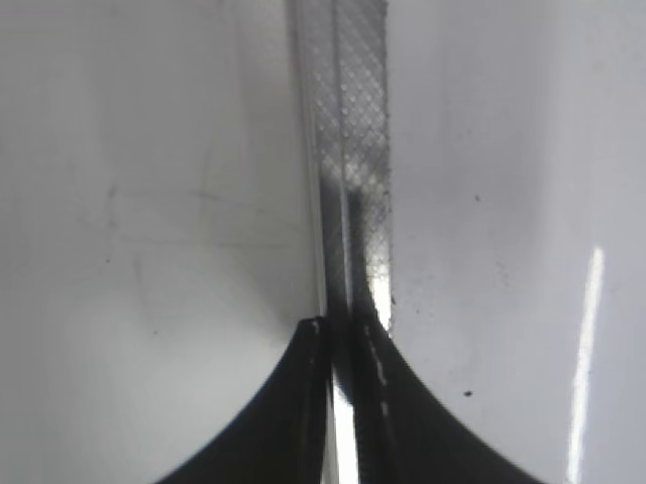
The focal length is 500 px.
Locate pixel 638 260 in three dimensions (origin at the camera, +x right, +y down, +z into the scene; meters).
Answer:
(0.073, 0.008, 0.117)

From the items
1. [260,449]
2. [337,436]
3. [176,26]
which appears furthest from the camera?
[337,436]

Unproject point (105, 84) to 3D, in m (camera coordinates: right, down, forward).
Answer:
(-0.043, -0.028, 0.099)

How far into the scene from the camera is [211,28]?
0.092 m

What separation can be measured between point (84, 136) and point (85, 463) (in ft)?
0.268

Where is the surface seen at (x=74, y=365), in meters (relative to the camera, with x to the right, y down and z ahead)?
(-0.058, 0.033, 0.117)

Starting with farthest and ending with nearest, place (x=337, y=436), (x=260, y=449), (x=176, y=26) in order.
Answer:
(x=337, y=436), (x=176, y=26), (x=260, y=449)

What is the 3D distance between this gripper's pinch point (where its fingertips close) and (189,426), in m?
0.040

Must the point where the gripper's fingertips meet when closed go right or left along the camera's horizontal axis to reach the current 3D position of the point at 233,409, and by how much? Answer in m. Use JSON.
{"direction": "left", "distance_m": 0.025}

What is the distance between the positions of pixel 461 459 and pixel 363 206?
51 mm

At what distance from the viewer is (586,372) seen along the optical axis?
0.409 feet

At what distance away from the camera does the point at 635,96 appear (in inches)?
4.10

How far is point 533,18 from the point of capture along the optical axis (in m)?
0.098

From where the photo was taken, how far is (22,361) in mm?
115

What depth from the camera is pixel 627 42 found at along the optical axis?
0.101 meters

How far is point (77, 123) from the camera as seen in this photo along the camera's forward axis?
10.1 cm

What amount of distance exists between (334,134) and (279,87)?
14 mm

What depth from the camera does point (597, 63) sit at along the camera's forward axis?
10.1 cm

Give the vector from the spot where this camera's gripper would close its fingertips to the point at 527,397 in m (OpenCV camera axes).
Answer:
(0.048, 0.008, 0.005)

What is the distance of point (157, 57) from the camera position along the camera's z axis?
0.311 feet

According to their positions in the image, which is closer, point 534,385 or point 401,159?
point 401,159

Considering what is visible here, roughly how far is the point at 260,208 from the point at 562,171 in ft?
0.213

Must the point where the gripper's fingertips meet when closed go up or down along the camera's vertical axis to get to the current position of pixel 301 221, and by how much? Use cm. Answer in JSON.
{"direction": "up", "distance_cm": 3.6}

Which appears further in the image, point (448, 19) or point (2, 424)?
point (2, 424)

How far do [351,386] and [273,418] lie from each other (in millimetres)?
44

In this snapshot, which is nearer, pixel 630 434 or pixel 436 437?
pixel 436 437
